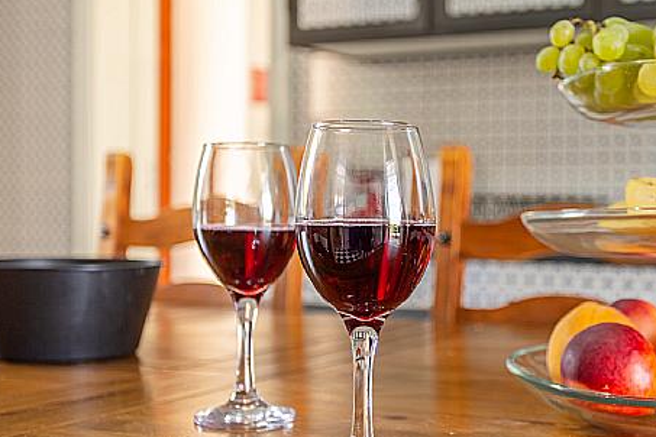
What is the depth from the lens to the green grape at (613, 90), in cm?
92.5
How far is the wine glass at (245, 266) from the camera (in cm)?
81.7
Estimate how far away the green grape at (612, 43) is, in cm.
92.8
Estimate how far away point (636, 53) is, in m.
0.95
